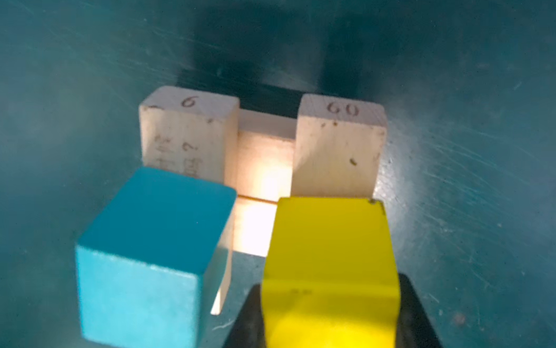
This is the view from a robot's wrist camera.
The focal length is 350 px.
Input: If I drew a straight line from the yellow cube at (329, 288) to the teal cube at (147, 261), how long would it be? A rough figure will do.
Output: approx 4 cm
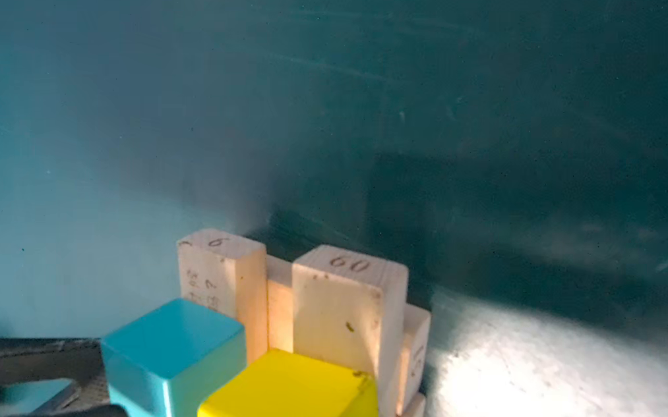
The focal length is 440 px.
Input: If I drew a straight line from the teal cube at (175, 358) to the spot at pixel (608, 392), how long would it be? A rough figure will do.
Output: approx 10 cm
